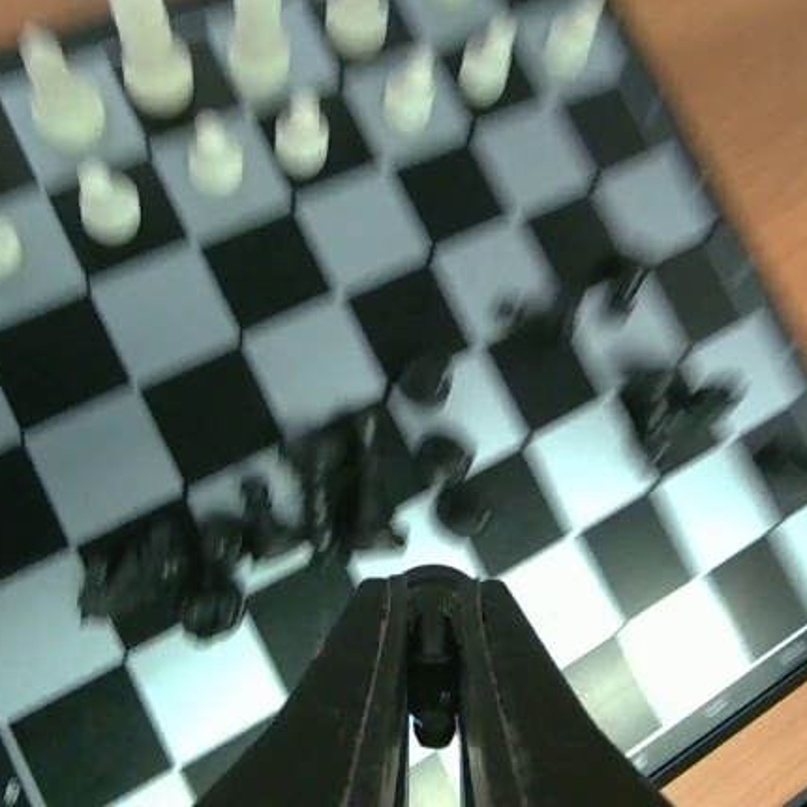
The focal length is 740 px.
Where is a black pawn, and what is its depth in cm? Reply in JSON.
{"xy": [423, 383], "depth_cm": 21.2}
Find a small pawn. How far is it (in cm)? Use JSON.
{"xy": [301, 126], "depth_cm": 21.0}
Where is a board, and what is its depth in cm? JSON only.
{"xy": [55, 411], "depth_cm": 19.7}
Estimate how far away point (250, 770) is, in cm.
5.3
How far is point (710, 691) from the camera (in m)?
0.222
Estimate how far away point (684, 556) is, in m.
0.228
